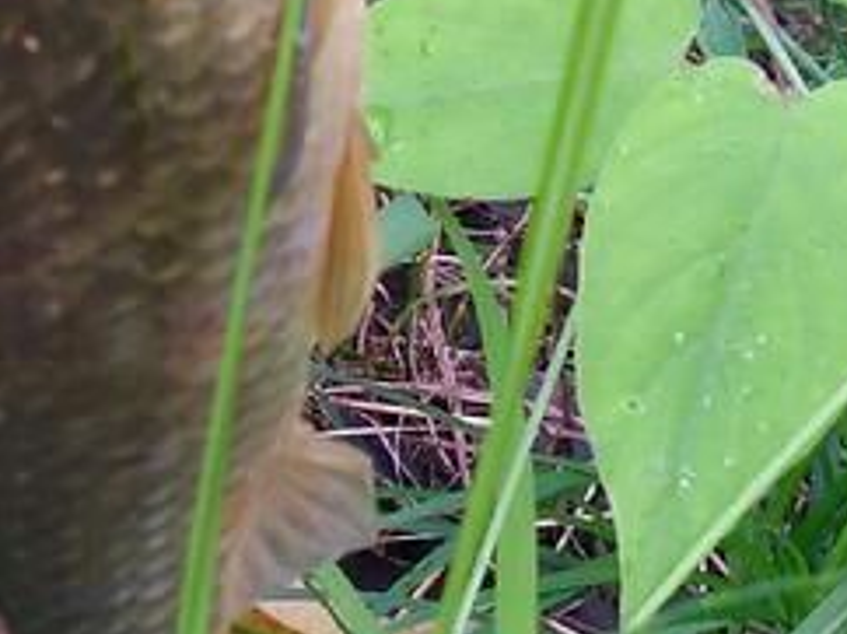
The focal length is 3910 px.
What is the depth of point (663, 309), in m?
0.412
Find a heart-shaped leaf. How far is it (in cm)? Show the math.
Position in the image: (733, 299)
Edge pixels: (628, 614), (838, 82)
Span in pixels = √((838 - 628)² + (614 - 82)²) = 572 px
Physical span ≈ 6.0 cm
Depth = focal length × physical span / span in pixels = 3910 × 6.0 / 572 = 41.0 cm
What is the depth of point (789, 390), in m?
0.403
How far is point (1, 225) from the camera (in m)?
0.380
